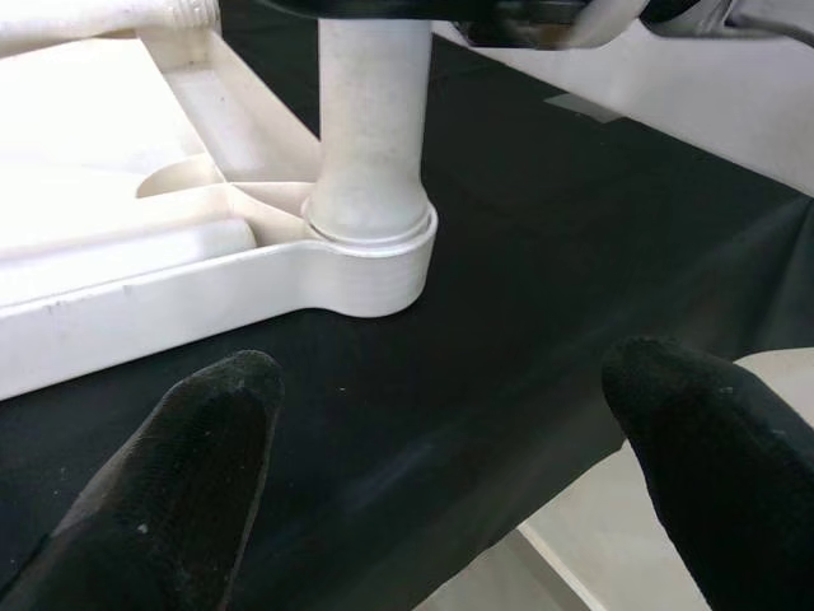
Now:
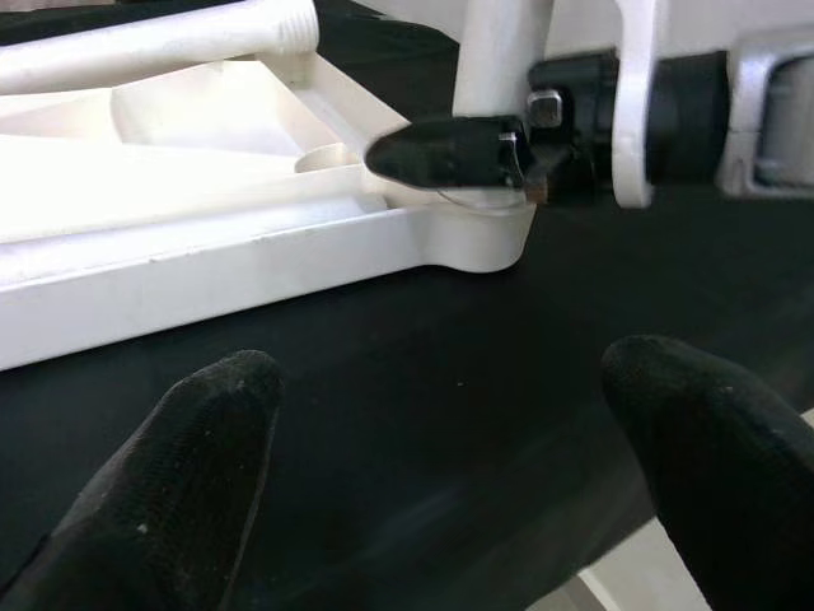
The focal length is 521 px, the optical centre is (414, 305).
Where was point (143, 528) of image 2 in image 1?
on the gripper
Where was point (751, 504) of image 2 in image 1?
on the gripper
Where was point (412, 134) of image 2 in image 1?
moved
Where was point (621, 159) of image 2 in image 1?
moved
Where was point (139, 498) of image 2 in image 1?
on the gripper
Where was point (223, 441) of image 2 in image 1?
on the gripper
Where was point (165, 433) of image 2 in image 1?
on the gripper
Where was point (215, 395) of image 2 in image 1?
on the gripper
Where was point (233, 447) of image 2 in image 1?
on the gripper
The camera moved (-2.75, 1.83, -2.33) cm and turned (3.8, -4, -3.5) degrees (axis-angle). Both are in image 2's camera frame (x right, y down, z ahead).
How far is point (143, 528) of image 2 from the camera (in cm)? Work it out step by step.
Same point in image 1: it moves with the camera, so can't triangulate
Estimated depth: about 5.7 cm
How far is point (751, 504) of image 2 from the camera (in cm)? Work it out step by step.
Same point in image 1: it moves with the camera, so can't triangulate
Estimated depth: about 6.4 cm
